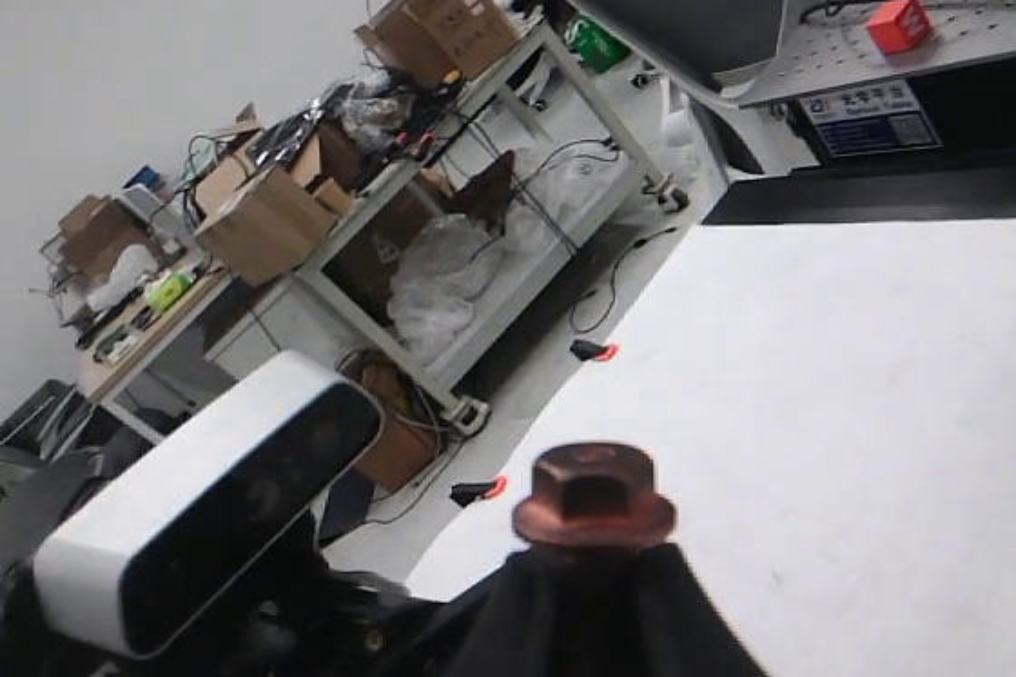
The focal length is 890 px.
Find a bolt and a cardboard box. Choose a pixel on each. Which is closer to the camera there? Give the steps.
Bolt: pixel (594, 498), depth ≈ 10.3 cm
Cardboard box: pixel (98, 225), depth ≈ 368.2 cm
Comparison: 10.3 < 368.2
Closer: bolt
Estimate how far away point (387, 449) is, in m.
2.606
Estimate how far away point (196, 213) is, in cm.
274.3
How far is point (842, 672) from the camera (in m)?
0.436
